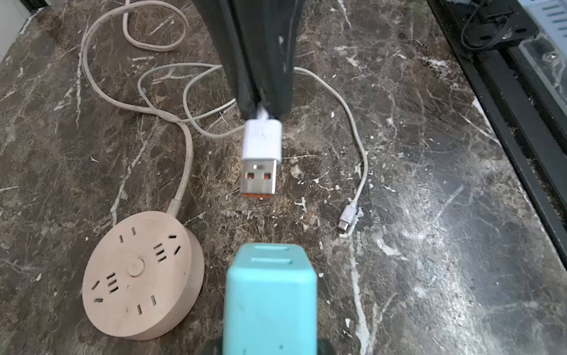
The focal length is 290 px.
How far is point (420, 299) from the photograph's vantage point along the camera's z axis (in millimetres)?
226

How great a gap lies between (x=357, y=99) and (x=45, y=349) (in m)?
0.384

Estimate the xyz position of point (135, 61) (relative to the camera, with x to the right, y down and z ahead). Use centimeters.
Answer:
(-22.8, -16.6, 43.7)

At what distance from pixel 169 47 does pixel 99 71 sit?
0.119 meters

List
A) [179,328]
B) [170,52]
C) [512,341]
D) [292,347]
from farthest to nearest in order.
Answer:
[170,52]
[179,328]
[512,341]
[292,347]

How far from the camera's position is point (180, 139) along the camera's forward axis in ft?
1.132

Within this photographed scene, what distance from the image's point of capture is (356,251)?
25.1 centimetres

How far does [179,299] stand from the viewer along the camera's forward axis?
0.223m

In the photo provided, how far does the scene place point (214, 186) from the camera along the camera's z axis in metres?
0.304

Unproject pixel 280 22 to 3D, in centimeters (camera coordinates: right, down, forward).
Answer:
(-0.2, -5.5, 11.3)

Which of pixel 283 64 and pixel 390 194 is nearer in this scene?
pixel 283 64

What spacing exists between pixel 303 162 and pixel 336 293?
0.124 m

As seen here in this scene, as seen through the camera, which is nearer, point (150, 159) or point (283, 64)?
point (283, 64)

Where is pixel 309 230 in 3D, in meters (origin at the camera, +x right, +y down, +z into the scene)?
(0.023, 0.045, 0.265)

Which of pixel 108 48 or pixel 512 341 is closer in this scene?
pixel 512 341

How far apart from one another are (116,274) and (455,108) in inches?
14.03

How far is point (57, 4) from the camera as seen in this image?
0.581 metres

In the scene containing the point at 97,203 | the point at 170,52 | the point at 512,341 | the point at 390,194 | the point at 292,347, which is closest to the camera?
the point at 292,347

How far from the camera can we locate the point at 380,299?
23.0 centimetres

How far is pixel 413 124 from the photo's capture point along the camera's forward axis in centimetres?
30.5

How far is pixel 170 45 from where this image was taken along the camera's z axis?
0.427 meters

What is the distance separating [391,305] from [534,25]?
0.324 meters

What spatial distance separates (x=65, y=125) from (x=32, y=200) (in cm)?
10.9
